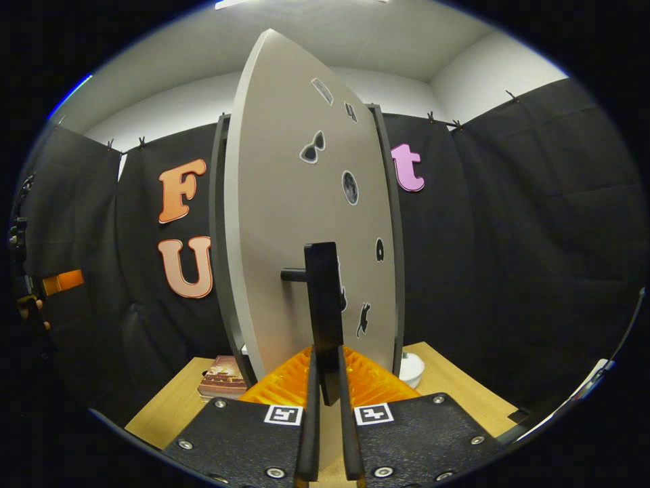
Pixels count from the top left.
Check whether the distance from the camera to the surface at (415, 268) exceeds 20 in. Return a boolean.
true

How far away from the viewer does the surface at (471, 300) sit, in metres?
roughly 1.007 m

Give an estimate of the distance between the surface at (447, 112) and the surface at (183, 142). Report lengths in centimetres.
roughly 183.8 cm

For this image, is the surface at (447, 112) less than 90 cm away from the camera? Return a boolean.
false

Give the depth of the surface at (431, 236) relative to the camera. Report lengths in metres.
roughly 1.071 m

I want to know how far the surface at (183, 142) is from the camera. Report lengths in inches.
roughly 31.4 in

